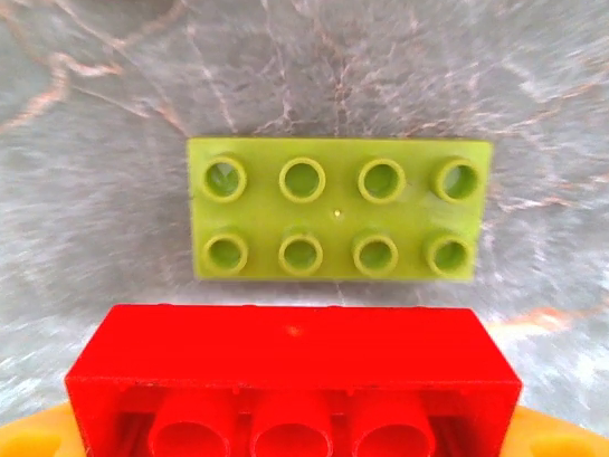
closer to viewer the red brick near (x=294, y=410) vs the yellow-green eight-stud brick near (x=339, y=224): the red brick
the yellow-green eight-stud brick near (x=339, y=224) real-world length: 6.4 centimetres
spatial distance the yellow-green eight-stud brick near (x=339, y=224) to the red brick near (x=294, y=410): 4.3 centimetres
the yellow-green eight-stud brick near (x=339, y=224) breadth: 3.1 centimetres
